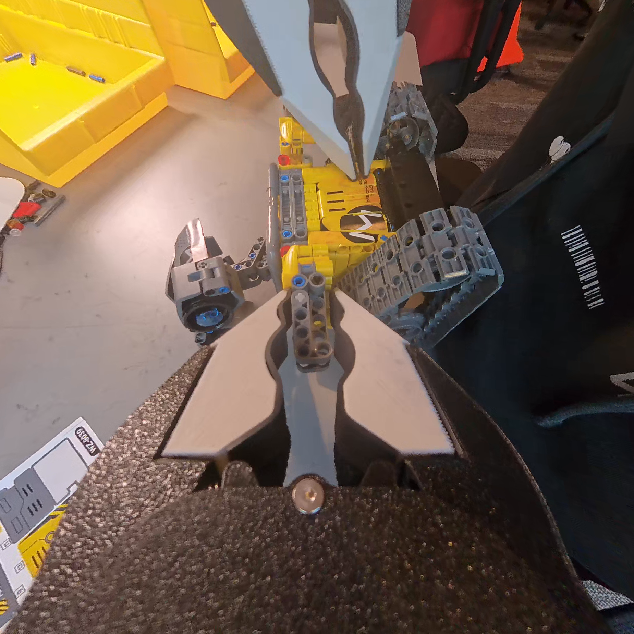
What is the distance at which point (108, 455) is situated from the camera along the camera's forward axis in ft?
0.21

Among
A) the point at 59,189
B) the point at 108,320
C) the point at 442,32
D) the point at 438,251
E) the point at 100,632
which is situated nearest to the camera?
the point at 100,632

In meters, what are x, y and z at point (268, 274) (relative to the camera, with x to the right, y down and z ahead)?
(-0.037, -0.032, 0.209)

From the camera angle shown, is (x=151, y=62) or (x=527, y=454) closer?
(x=527, y=454)

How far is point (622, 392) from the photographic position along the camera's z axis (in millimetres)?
133

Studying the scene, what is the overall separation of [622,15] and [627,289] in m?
0.14

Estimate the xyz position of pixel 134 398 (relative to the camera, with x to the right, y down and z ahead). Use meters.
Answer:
(-0.140, 0.063, 0.211)

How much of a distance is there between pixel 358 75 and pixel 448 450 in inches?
6.42

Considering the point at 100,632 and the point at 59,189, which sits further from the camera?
the point at 59,189

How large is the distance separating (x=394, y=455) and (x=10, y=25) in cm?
69.3

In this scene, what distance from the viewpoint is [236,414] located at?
0.07 metres

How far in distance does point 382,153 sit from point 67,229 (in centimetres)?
31.3

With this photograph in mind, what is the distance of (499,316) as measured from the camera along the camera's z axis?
0.19 metres

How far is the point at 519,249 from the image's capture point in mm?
185

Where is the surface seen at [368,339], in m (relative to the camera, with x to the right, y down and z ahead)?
(0.019, 0.008, 0.100)

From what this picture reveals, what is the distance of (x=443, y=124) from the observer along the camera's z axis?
35.9cm

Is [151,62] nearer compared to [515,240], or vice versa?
[515,240]

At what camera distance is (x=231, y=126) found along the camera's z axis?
14.57 inches

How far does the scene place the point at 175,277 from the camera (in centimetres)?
16.5

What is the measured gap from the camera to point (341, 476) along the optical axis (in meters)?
0.19

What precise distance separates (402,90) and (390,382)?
7.42 inches

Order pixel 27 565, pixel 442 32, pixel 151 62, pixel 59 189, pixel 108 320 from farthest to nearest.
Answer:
1. pixel 442 32
2. pixel 151 62
3. pixel 59 189
4. pixel 108 320
5. pixel 27 565

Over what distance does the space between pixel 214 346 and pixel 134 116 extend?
39.9 cm
